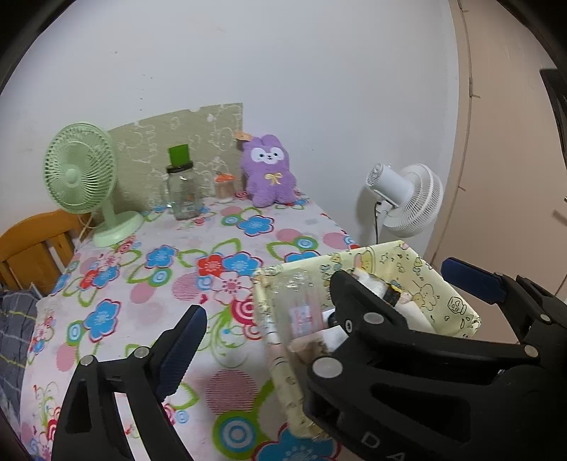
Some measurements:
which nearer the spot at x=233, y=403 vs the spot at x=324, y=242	spot at x=233, y=403
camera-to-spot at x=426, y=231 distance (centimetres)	107.9
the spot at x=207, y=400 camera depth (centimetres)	18.1
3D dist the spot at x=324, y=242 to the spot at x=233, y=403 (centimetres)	32.8
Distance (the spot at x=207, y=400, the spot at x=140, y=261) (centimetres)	31.7
